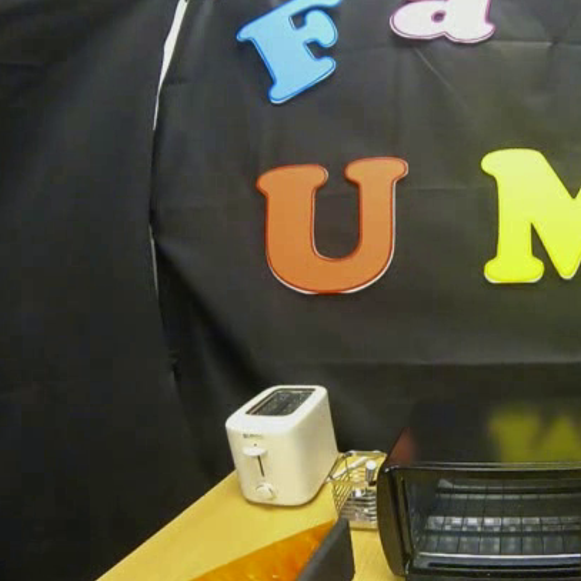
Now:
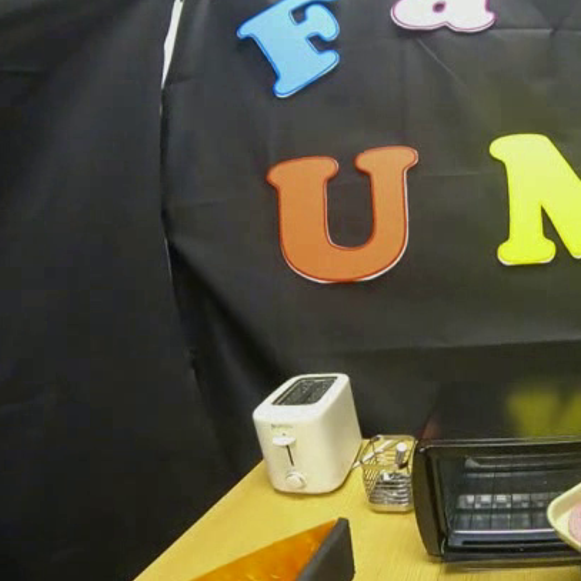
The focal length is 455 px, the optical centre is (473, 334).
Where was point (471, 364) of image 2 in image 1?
[452, 382]
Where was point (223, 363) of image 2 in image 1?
[203, 368]
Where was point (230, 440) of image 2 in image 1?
[208, 445]
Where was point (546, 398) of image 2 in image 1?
[527, 421]
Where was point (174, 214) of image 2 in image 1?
[163, 217]
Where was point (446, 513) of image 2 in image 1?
[411, 534]
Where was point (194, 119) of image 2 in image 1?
[189, 121]
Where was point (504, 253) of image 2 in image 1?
[491, 271]
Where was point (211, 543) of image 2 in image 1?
[178, 550]
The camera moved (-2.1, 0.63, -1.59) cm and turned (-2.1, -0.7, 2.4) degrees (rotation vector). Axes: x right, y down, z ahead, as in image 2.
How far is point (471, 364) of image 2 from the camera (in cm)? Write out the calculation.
In image 1: (452, 382)
Lens distortion: too large to triangulate
Depth by eye ≈ 83.1 cm
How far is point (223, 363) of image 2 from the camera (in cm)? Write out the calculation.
In image 1: (203, 368)
Lens distortion: too large to triangulate
Depth by eye ≈ 85.9 cm
